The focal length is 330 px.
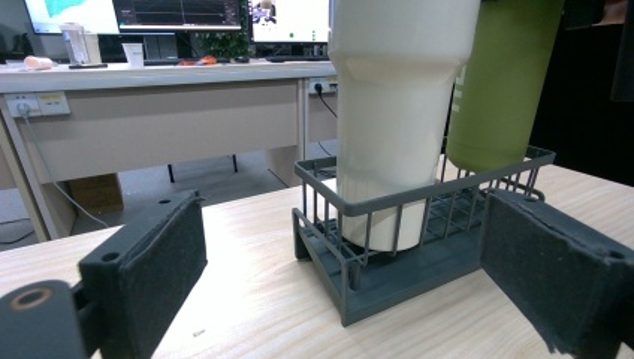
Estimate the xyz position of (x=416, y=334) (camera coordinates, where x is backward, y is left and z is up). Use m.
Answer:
(-0.239, -0.074, -0.115)

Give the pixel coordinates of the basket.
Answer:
(417, 253)

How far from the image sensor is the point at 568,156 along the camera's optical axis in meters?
0.874

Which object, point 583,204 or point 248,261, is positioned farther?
point 583,204

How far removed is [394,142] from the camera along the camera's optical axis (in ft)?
0.715

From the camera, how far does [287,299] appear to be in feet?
0.895

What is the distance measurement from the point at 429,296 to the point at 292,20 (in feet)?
6.267

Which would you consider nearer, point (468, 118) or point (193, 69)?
point (468, 118)

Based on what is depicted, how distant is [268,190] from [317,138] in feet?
1.507

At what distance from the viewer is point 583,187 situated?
1.578 feet

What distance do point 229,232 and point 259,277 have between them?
9.2 cm

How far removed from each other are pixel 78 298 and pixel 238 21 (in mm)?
2010

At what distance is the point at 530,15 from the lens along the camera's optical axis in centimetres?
23.9

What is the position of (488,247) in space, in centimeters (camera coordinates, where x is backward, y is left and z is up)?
(-9.2, -4.9, -1.9)

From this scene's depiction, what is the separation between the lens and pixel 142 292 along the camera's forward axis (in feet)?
0.210

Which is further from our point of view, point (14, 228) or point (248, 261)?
point (14, 228)

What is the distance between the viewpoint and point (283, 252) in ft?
1.103

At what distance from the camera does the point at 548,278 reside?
70 mm
